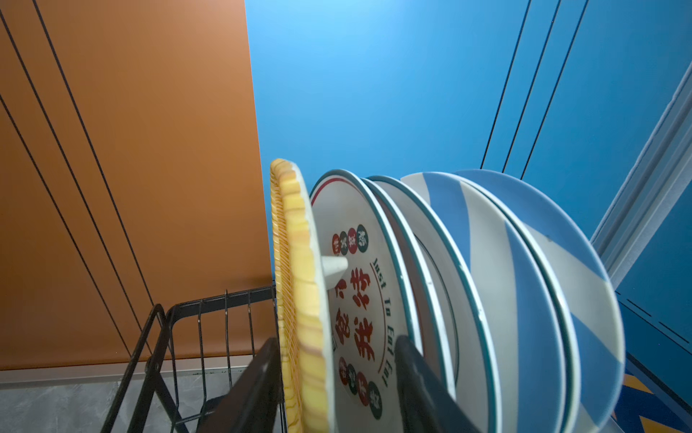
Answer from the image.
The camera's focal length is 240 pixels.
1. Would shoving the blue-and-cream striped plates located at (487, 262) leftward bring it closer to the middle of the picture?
yes
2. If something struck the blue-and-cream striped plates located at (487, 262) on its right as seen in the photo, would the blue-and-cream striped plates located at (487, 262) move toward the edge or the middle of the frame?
the middle
